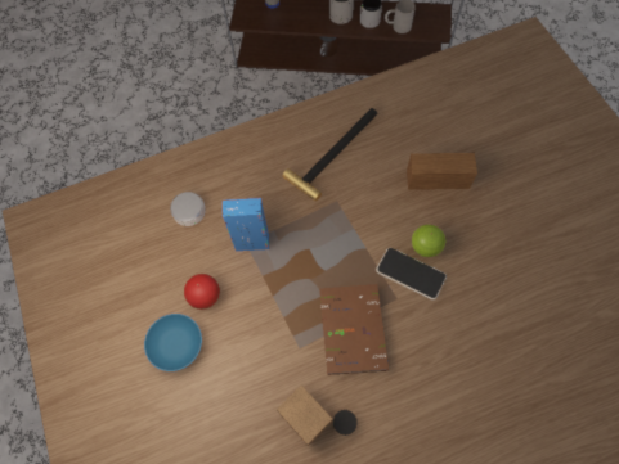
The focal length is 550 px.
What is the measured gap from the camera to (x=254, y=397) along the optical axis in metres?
1.200

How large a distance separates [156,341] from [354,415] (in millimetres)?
473

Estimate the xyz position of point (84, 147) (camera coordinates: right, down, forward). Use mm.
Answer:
(-929, -350, 2220)

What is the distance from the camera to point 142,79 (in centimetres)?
236.0

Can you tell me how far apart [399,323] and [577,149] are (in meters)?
0.660

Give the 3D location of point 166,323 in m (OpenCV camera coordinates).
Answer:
(-0.331, 0.212, 1.257)

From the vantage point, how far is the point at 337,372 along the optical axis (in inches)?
47.19

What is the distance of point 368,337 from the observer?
1.229m

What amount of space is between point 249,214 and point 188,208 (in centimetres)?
25.8

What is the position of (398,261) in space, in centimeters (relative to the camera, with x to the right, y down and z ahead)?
(21.0, 7.0, 131.7)

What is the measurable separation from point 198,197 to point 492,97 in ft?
2.737

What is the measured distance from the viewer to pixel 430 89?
1.534 m

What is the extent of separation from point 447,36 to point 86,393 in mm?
1760

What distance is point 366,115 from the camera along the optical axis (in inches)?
58.03

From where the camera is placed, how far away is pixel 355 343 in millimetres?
1224

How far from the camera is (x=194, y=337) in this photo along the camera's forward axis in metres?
1.246

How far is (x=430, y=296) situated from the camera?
128.0cm
